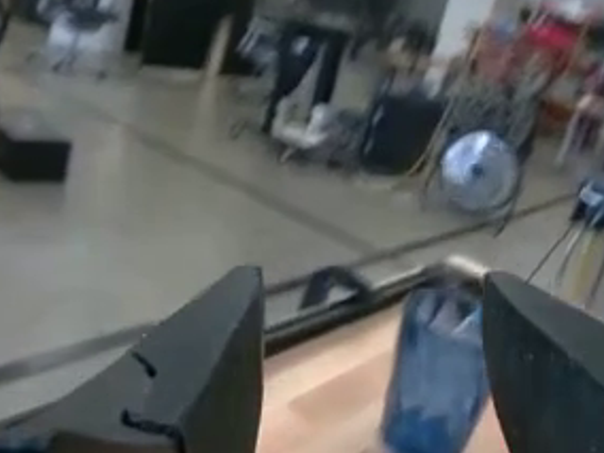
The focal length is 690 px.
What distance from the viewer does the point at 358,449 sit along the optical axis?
0.47 m

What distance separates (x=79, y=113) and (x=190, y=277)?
2.12 meters

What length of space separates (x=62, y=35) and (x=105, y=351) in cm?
291.3

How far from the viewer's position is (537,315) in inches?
3.46

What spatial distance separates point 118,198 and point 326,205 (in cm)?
101.5

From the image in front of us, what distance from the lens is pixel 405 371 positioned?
1.573 feet

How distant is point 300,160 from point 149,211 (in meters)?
1.32

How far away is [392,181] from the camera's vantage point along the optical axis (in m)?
3.98

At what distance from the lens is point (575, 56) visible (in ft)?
13.21

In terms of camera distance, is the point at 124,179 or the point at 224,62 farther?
the point at 224,62

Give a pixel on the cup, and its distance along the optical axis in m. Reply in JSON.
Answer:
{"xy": [437, 375], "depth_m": 0.464}

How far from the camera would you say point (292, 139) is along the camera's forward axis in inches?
168.75

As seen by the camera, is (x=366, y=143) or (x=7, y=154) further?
(x=366, y=143)

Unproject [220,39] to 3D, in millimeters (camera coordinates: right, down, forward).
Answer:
(-520, -1195, 4329)

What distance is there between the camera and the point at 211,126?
4651 millimetres

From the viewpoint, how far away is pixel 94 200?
10.274 ft

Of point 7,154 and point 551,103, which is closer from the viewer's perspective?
point 7,154

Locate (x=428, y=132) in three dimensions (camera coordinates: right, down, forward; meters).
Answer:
(0.785, -0.585, 4.228)
